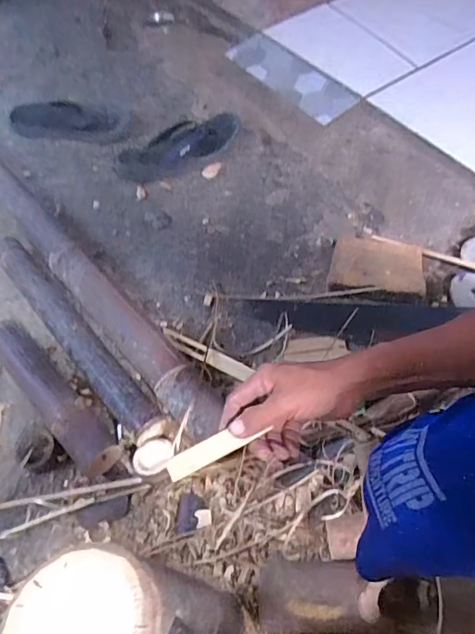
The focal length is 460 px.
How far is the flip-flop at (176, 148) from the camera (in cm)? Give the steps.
Opposite edges: (116, 174), (238, 125)
True span ≈ 30.0 cm
Span in pixels = √((238 - 116)² + (174 - 125)²) = 131 px
Depth = focal length × true span / span in pixels = 460 × 30.0 / 131 = 105.3 cm
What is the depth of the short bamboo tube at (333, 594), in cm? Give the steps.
Opposite edges: (261, 627), (393, 628)
True span ≈ 16.8 cm
Span in pixels = √((393 - 261)² + (628 - 627)²) = 132 px
Depth = focal length × true span / span in pixels = 460 × 16.8 / 132 = 58.5 cm
